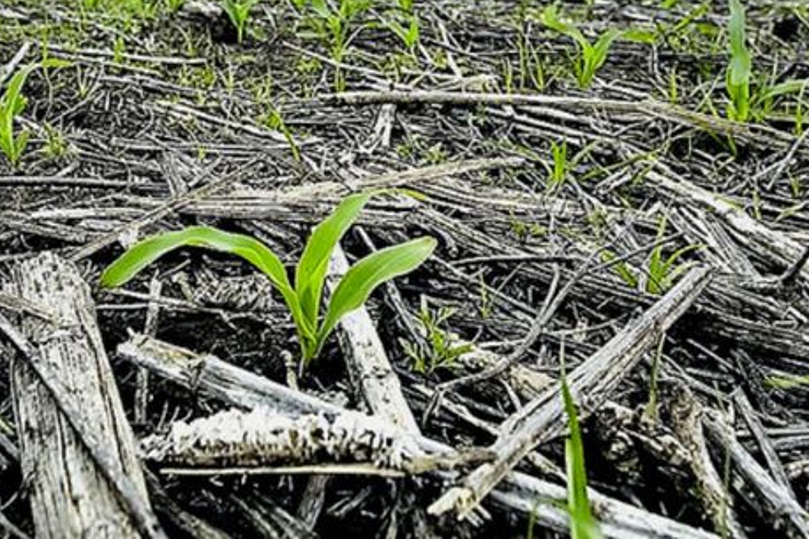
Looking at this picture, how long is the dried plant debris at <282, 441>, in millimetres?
114 mm.
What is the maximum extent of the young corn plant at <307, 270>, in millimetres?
139 mm.
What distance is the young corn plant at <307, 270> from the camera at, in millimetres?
540 mm.
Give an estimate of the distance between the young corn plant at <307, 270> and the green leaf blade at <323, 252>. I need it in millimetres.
12 mm.
